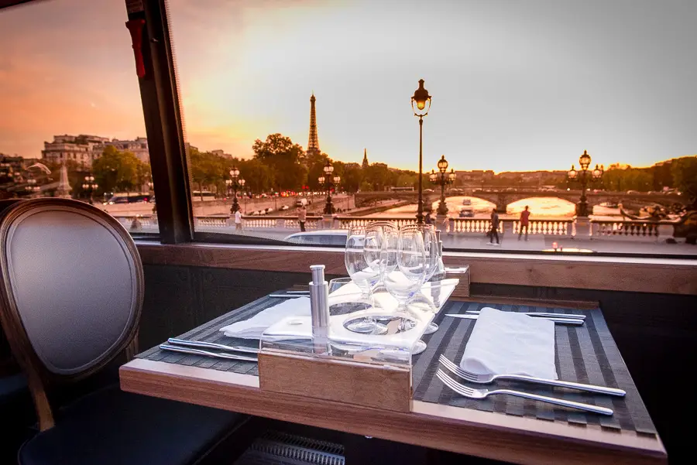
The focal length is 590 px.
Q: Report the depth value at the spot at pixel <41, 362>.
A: Its depth is about 85.0 centimetres.
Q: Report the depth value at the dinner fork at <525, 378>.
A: Its depth is about 60.8 centimetres.
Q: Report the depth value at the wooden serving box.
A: Its depth is about 58.1 centimetres.
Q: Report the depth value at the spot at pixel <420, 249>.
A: Its depth is about 73.8 centimetres.
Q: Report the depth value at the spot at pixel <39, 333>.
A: Its depth is about 86.7 centimetres.
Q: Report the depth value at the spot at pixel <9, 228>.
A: Its depth is about 87.0 centimetres.
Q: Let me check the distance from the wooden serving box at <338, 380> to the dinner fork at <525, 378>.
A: It comes to 19.4 centimetres.
